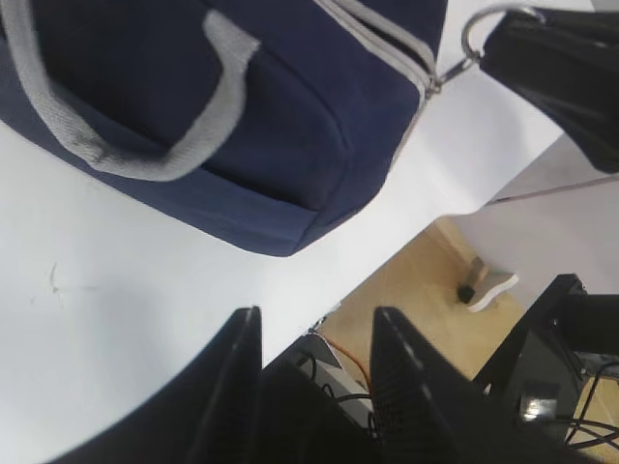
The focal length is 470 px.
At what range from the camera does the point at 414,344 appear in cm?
9.6

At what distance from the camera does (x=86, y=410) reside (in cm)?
34.0

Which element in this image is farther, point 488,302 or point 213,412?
point 488,302

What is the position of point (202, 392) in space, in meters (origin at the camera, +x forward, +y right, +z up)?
(0.079, -0.018, -0.029)

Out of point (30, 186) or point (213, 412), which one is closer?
point (213, 412)

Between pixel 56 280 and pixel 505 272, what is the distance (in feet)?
4.463

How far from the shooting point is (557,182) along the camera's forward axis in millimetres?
1088

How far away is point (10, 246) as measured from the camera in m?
0.329

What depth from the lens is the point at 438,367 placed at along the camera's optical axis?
0.088 metres

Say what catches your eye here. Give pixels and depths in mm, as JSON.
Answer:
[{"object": "wood floor", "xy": [417, 281], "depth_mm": 1411}]

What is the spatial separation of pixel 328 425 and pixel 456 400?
75.8 cm

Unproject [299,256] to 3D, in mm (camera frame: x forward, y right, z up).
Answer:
(431, -10, -37)

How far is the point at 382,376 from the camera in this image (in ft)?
0.346

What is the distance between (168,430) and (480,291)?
1541mm

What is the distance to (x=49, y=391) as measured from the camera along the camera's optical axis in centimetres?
33.1

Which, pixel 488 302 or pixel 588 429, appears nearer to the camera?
pixel 588 429

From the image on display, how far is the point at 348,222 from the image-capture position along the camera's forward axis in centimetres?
45.9

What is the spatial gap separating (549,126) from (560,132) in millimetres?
21
